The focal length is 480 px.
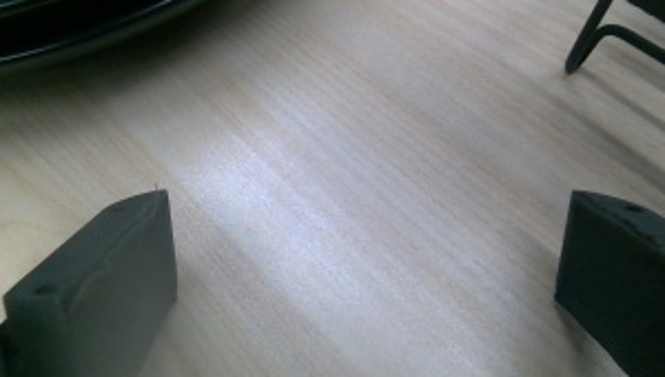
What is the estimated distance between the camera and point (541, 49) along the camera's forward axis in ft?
0.442

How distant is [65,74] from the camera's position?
13.0 centimetres

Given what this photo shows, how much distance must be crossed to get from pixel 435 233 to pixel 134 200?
2.49 inches

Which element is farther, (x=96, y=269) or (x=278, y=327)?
(x=278, y=327)

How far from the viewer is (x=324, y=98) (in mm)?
126

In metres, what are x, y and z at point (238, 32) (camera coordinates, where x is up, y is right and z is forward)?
(0.045, -0.027, 0.137)

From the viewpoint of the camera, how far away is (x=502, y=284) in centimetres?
10.3

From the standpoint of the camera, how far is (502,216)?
0.110 metres

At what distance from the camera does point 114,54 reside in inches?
5.24

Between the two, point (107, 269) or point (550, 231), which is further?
point (550, 231)

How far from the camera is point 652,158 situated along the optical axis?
4.64 inches

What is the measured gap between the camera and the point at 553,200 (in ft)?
0.369

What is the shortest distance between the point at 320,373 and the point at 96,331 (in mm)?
47

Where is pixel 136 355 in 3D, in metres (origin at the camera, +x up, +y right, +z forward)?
(-0.025, -0.030, 0.072)

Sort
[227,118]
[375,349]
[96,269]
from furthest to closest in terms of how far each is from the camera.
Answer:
1. [227,118]
2. [375,349]
3. [96,269]

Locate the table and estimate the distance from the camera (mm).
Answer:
[342,145], 119 mm

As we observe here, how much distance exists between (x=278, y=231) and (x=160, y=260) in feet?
0.105

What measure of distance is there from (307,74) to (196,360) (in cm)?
7.7
